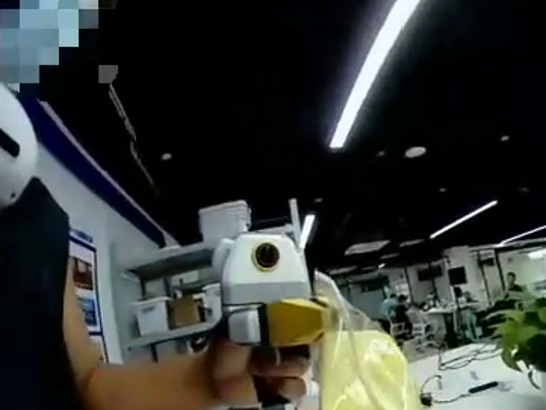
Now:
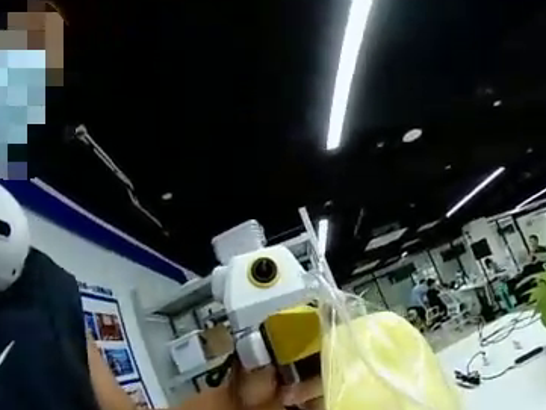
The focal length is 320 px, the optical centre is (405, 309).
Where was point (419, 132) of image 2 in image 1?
[423, 150]
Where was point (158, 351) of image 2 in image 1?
[123, 309]
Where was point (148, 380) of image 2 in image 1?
[109, 336]
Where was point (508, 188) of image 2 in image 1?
[497, 222]
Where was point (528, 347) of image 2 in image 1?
[484, 379]
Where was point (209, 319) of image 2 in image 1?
[178, 289]
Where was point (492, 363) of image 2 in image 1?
[446, 388]
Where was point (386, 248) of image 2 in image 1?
[365, 256]
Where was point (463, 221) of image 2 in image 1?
[445, 245]
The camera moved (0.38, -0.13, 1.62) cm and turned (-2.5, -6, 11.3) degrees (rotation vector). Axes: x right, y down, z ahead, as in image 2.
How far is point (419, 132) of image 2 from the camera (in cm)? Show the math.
Same point in image 1: (423, 150)
Lens distortion: too large to triangulate
Depth ≈ 314.4 cm
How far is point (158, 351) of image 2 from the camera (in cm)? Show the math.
Same point in image 1: (123, 309)
Lens distortion: too large to triangulate
Depth ≈ 201.3 cm
